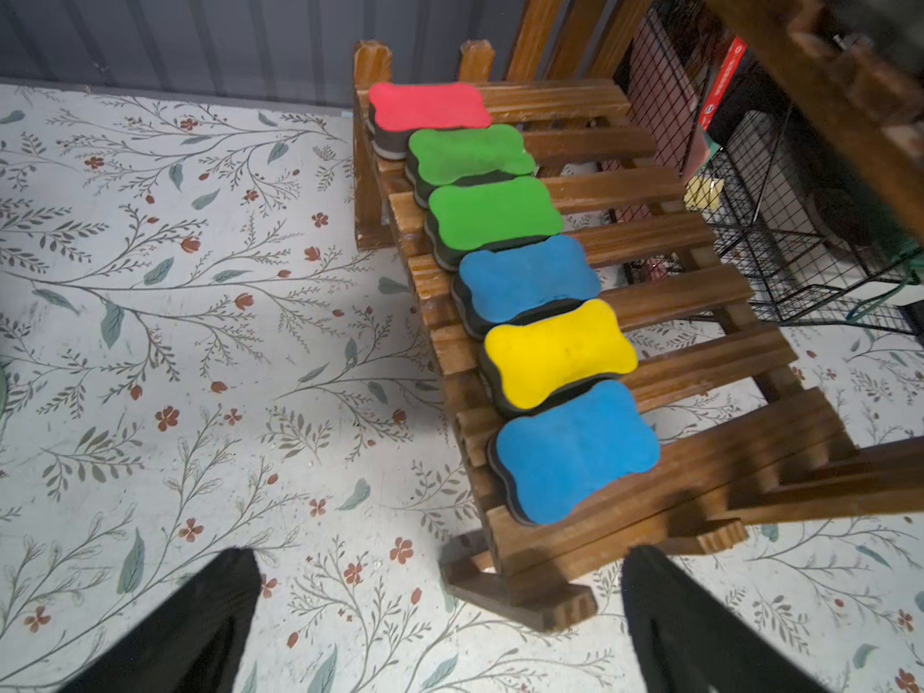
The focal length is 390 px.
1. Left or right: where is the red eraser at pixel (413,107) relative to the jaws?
left
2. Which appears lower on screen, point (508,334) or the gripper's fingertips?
the gripper's fingertips
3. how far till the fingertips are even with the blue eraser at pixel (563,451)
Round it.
6 cm
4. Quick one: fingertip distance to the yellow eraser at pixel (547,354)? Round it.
10 cm
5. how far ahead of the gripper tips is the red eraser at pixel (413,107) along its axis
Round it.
20 cm
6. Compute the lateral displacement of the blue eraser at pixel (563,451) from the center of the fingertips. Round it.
right: 5 cm
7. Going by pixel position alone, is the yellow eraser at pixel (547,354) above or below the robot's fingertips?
above
